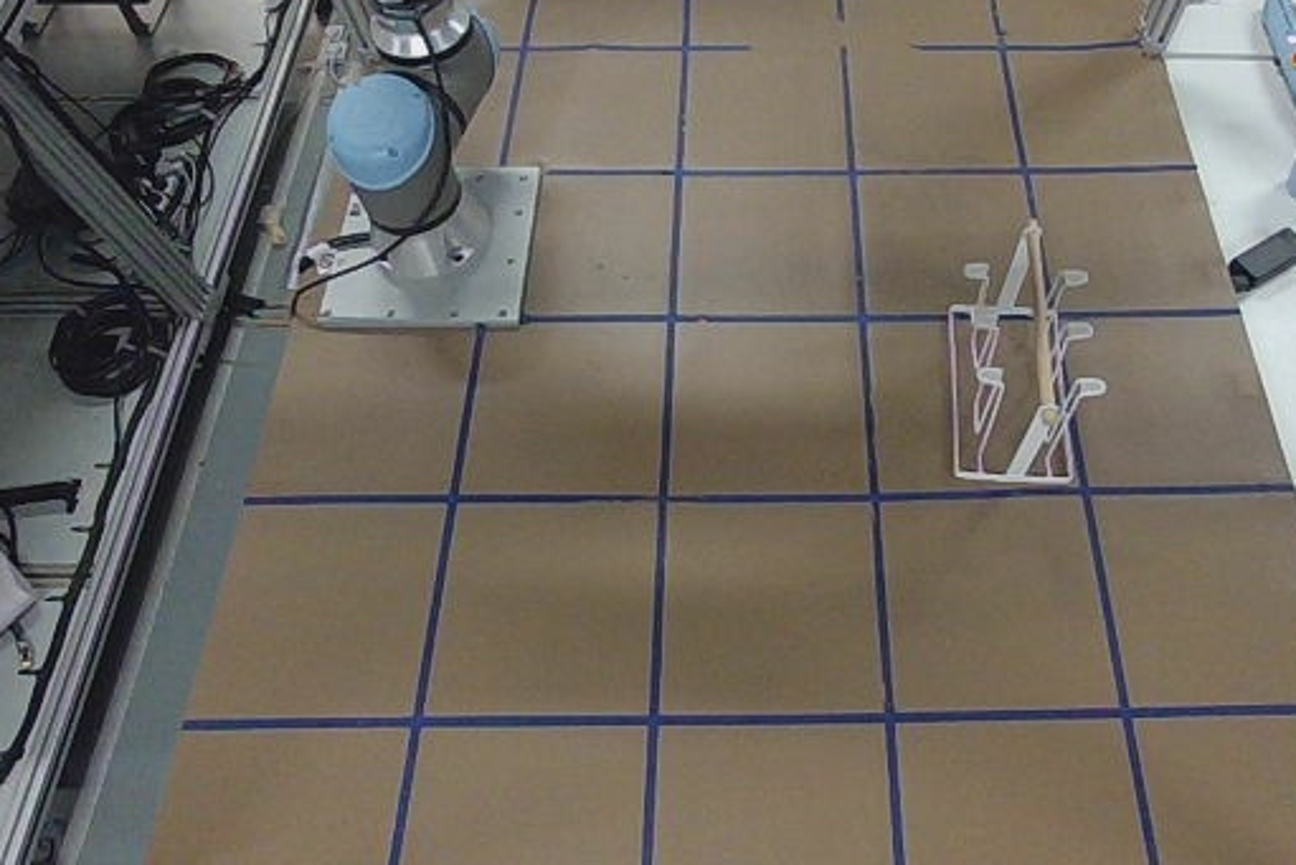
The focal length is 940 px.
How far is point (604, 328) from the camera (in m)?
1.177
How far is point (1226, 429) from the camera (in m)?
1.094
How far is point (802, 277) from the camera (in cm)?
121.1
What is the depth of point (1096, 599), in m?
1.001
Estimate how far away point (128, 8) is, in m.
2.377
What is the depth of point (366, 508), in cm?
105.7
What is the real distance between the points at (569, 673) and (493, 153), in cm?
73.0
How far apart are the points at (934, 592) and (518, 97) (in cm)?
90.8
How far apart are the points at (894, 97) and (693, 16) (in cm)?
34.7
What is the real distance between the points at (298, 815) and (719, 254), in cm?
77.1
